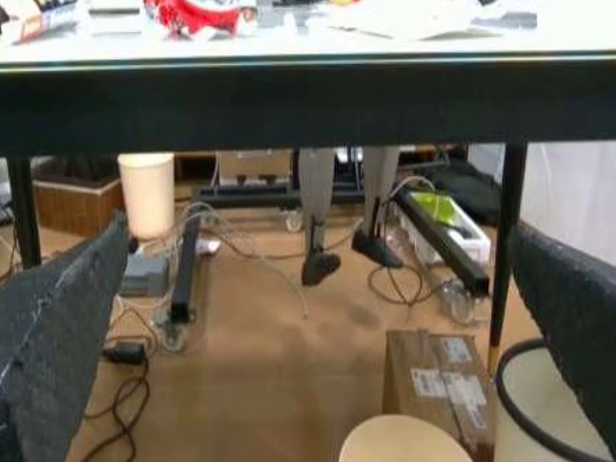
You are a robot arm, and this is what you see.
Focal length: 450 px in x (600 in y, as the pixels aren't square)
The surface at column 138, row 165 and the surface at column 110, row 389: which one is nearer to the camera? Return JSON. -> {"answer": "surface at column 110, row 389"}
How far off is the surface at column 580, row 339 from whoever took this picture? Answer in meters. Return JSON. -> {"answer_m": 0.1}
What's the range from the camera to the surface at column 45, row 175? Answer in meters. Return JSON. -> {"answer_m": 2.0}
